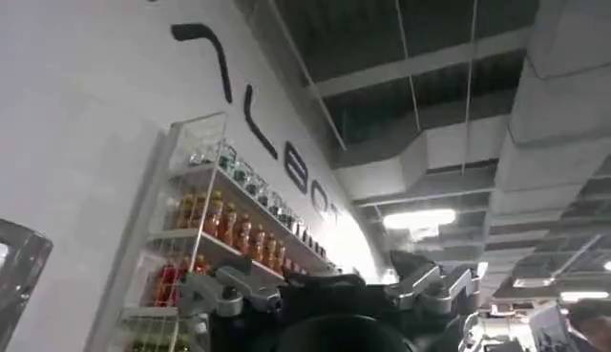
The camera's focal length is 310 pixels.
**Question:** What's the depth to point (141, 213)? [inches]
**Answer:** 46.1 inches

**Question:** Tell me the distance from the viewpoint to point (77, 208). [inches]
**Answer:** 38.4 inches

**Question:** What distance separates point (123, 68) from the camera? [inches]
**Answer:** 49.0 inches

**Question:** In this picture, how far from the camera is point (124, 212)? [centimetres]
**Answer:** 112.0 centimetres

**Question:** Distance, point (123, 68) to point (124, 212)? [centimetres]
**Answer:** 58.6 centimetres

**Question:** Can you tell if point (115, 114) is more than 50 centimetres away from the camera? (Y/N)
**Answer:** Y

